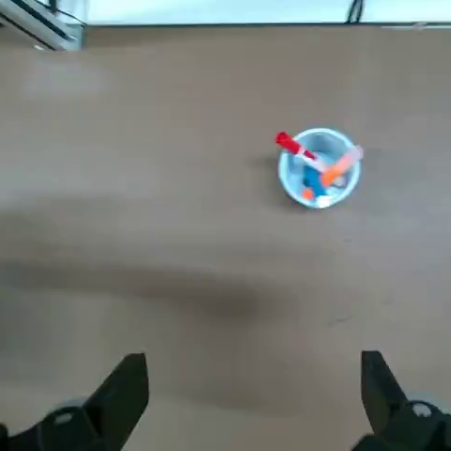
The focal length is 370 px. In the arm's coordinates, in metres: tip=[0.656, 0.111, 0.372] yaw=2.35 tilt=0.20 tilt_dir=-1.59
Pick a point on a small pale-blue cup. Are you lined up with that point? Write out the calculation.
Small pale-blue cup: pixel (293, 178)
Going straight down, the gripper lands at: (308, 272)
Error right in the image ≈ -0.013 m
Error up in the image ≈ 0.122 m
Image right, in the arm's axes = (cos(yaw), sin(yaw)) = (cos(2.35), sin(2.35)) = (-0.703, 0.711)
Image up, in the arm's axes = (-sin(yaw), cos(yaw)) = (-0.711, -0.703)
Move = error right * image right + error up * image up = -0.013 * (-0.703, 0.711) + 0.122 * (-0.711, -0.703) = (-0.078, -0.095) m
Target = tip + move = (0.656, 0.111) + (-0.078, -0.095) = (0.578, 0.016) m
Distance to move = sqrt((-0.078)^2 + (-0.095)^2) = 0.123 m
Lined up (within 0.02 m)? 0.123 >= 0.02, so no
